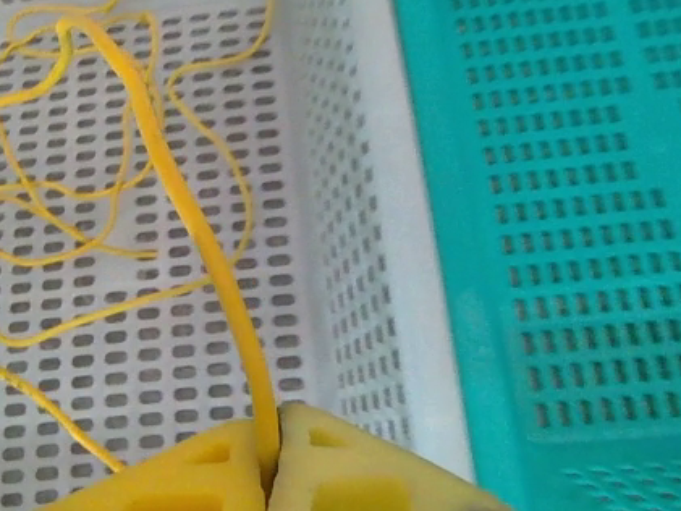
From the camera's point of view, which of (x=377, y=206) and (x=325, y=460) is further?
(x=377, y=206)

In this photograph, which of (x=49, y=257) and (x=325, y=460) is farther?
(x=49, y=257)

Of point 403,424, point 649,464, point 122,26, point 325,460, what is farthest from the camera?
point 122,26

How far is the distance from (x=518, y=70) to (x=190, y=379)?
22.2 centimetres

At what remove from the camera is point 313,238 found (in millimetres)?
295

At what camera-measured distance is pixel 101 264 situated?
0.298 meters

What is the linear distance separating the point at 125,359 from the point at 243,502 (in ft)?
0.792

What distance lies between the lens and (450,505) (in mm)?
68

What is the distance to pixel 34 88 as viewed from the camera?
31.8 centimetres

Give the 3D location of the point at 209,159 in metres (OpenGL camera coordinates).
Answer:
(-0.067, 0.049, -0.317)

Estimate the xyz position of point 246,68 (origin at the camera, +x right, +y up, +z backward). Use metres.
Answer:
(-0.049, 0.098, -0.326)

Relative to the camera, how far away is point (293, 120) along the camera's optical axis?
1.029ft

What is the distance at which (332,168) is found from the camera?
0.874 ft

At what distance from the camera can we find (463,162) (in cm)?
31.3

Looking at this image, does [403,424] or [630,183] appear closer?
[403,424]

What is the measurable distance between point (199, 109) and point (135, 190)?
55 mm

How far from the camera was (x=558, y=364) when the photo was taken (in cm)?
29.0

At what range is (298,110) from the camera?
1.024ft

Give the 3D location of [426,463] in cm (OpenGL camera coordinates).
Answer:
(1.0, -2.4, -7.7)

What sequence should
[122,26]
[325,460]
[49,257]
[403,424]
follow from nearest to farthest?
[325,460] → [403,424] → [49,257] → [122,26]

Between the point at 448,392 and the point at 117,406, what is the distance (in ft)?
0.536

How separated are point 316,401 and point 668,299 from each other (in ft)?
0.534
